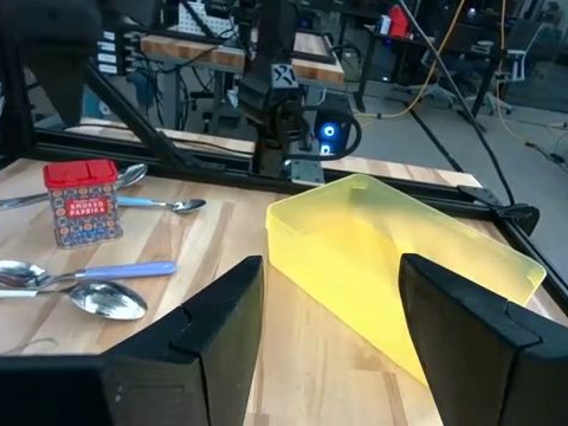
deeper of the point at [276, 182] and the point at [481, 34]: point at [481, 34]
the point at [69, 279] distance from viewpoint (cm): 38.0
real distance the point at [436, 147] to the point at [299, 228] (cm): 328.9
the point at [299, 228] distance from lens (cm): 47.1
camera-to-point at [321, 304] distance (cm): 39.7
